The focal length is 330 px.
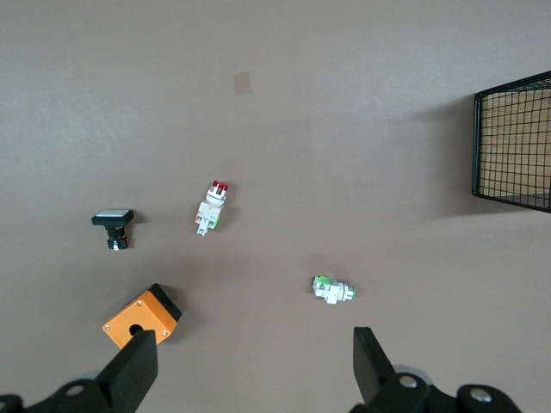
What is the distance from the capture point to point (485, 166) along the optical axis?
0.51m

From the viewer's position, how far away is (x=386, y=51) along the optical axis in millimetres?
483

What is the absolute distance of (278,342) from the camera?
1.875ft

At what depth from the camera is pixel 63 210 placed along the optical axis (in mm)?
524

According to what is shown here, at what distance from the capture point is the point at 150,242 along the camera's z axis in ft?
1.76

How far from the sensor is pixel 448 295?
557mm

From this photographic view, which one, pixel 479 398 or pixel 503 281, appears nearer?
pixel 479 398

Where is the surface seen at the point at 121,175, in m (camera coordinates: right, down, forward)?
(-0.242, -0.053, 0.514)

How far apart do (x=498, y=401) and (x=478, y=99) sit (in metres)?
0.52

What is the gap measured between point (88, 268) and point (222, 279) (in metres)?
0.22

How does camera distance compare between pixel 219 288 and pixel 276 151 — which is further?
pixel 219 288

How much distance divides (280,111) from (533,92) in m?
0.37

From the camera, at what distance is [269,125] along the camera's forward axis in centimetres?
50.2

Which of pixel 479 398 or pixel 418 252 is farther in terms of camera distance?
pixel 418 252

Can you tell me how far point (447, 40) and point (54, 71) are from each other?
1.888 feet

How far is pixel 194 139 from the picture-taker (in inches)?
19.88

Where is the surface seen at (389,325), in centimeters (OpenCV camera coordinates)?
(19.0, 19.7, 56.7)

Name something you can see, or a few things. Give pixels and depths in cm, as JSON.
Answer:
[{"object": "buttons", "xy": [332, 291], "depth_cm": 51.6}]
